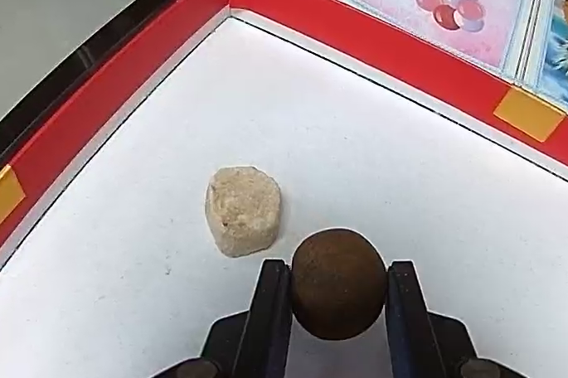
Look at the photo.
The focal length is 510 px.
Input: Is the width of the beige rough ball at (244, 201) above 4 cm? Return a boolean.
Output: false
